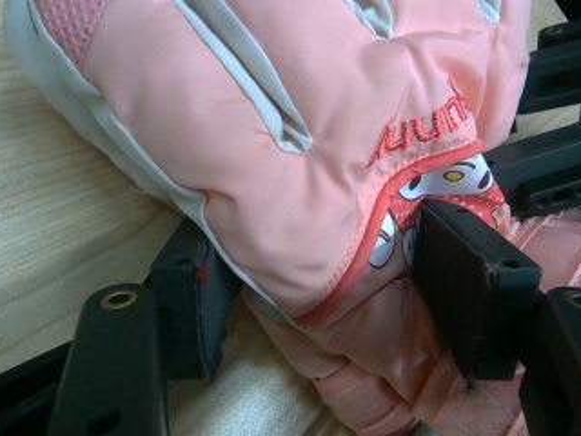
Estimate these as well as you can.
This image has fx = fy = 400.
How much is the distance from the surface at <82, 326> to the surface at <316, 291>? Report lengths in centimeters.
4.5 centimetres.
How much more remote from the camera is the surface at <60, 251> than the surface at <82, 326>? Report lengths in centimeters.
3.5 centimetres.
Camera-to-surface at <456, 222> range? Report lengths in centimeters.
8.1 centimetres.
